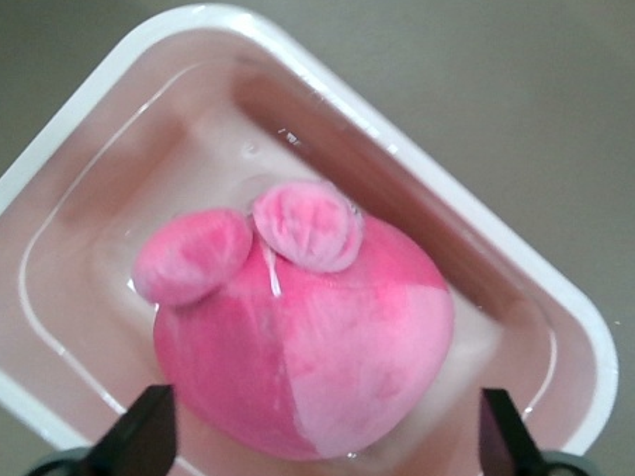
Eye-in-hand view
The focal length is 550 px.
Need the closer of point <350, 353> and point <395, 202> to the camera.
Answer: point <350, 353>
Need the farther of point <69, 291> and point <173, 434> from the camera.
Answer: point <69, 291>
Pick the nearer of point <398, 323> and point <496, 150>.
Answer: point <398, 323>
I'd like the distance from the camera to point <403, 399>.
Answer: about 34.9 cm
